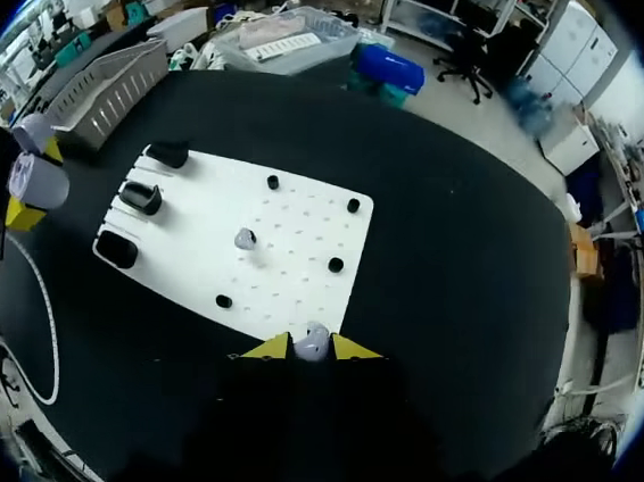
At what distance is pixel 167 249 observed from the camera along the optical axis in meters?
0.200

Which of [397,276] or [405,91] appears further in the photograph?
[405,91]

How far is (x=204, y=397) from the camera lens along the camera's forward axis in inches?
6.54

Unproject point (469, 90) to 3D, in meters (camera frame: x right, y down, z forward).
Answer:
(1.424, -1.441, 1.637)

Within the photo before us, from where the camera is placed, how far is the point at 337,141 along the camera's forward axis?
0.869 feet

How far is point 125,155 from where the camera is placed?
244mm

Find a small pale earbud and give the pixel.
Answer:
[310,342]

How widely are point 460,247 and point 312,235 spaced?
0.162 metres

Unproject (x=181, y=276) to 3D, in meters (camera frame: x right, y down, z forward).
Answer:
(-0.130, 0.033, 0.194)

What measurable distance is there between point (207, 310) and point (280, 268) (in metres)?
0.076

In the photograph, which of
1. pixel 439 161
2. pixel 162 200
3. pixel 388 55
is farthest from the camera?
pixel 388 55

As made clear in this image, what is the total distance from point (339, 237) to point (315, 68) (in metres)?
0.572

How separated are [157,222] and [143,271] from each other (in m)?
0.053

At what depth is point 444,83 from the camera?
1.609 meters

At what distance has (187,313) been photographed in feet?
0.621

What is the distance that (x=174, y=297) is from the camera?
187mm

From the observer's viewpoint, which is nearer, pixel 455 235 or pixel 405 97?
pixel 455 235

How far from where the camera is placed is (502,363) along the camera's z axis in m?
0.192
